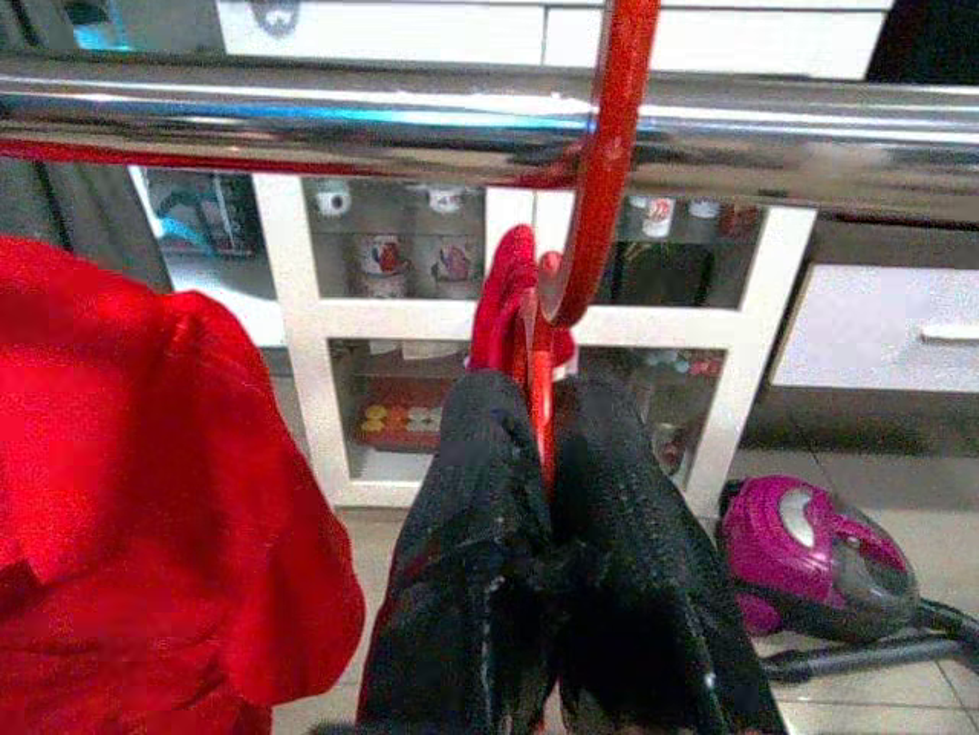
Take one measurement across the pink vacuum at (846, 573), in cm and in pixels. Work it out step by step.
True size ≈ 23.1 cm
Endpoints: (840, 500), (856, 668)
Apparent size = √((856 − 840)² + (668 − 500)²) = 169 px
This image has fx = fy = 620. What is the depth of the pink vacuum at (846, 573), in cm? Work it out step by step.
Depth = focal length × true size / apparent size = 620 × 23.1 / 169 = 84.7 cm
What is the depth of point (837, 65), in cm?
63.2
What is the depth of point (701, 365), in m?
0.878
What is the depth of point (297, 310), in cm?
82.4
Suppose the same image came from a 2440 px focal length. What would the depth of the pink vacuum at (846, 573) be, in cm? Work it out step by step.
Depth = focal length × true size / apparent size = 2440 × 23.1 / 169 = 333.5 cm
